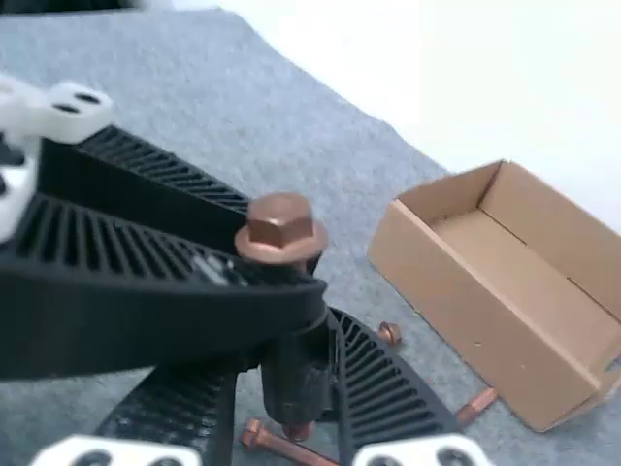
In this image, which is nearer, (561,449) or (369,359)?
(369,359)

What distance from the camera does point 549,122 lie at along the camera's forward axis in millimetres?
452

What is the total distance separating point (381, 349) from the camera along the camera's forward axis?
10.4cm

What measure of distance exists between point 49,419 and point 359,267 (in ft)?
0.789

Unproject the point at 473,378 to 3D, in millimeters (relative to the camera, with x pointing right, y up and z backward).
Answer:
(114, -107, -326)

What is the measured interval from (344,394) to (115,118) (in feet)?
1.417

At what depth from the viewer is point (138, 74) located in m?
0.511

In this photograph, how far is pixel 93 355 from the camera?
0.069 m

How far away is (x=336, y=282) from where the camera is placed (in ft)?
1.181

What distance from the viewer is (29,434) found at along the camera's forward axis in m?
0.229

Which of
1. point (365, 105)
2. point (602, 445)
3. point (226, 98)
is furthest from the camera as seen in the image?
point (365, 105)

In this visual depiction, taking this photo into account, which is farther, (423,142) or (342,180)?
(423,142)

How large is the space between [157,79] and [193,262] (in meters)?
0.492

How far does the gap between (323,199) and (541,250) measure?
0.229 m

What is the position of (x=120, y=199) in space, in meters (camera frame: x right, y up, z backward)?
(-0.048, 0.008, -0.105)

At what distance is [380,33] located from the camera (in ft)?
1.796

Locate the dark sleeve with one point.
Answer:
[298, 374]

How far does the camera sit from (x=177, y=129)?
0.453 metres
